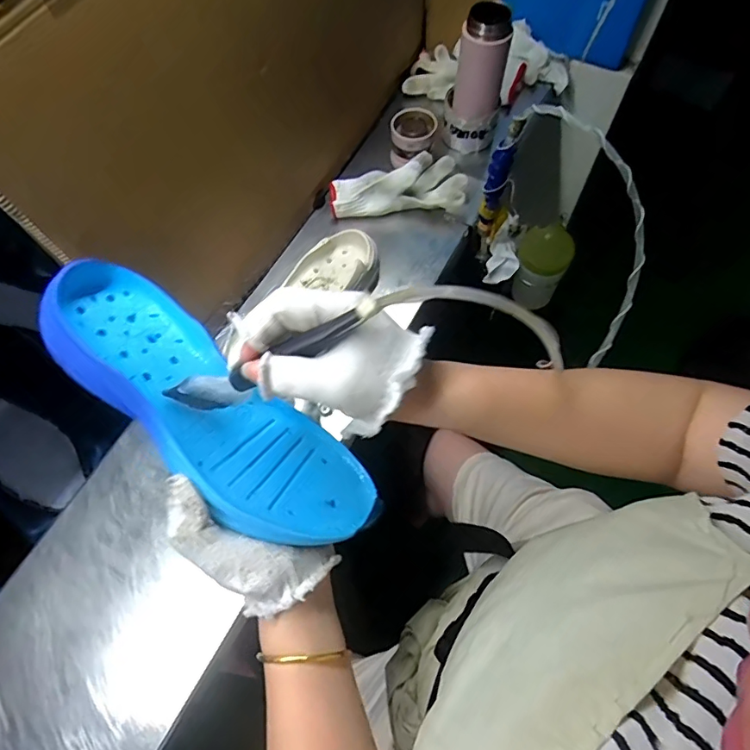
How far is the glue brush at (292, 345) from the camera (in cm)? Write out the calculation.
Edges: (179, 402), (377, 311)
Real size parallel to the image plane ≈ 13.5 cm
Size in pixels = √((377 − 179)² + (402 − 311)²) = 218 px
Focal length ≈ 500 px
Depth = focal length × real size ÷ size in pixels = 500 × 13.5 ÷ 218 = 31.0 cm
